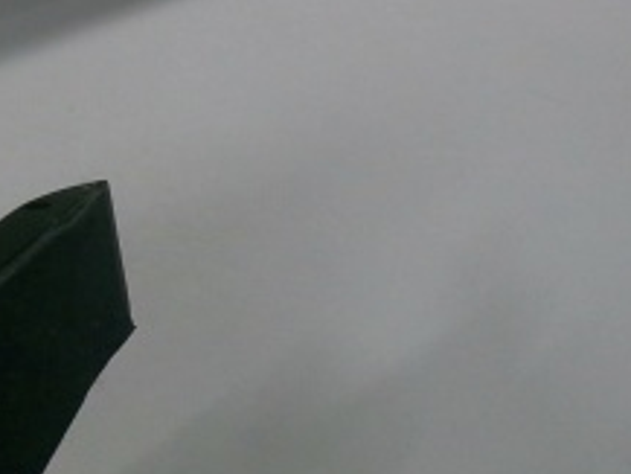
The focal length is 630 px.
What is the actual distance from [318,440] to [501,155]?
9.7 centimetres

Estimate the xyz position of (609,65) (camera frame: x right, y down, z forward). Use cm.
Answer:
(9.8, -5.7, 20.5)

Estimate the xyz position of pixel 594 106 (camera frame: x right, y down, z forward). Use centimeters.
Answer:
(8.8, -4.1, 19.3)

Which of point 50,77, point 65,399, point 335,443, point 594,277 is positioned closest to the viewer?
point 65,399

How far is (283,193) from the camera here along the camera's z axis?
0.548 feet

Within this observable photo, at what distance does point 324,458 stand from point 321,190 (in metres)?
0.07

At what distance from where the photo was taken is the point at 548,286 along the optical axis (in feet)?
0.50

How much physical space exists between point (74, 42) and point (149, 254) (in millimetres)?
85

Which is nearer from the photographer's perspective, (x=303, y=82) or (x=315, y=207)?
(x=315, y=207)

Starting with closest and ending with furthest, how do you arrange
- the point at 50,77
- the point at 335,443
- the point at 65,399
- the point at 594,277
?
the point at 65,399
the point at 335,443
the point at 594,277
the point at 50,77

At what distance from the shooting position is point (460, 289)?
0.15 m

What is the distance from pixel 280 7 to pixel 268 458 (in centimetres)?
15.0

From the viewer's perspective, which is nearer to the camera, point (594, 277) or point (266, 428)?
point (266, 428)

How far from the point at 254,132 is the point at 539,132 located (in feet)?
0.28

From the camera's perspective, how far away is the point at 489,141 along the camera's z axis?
7.16 inches

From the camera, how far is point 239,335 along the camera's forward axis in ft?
0.47

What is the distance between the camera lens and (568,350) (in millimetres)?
143

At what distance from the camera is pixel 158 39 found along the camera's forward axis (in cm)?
20.1

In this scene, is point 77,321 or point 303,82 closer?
point 77,321

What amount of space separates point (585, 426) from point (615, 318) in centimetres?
3.0

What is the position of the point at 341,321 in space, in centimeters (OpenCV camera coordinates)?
(0.6, 1.9, 14.6)

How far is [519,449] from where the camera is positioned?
0.425 ft

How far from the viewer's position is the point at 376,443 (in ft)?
0.42
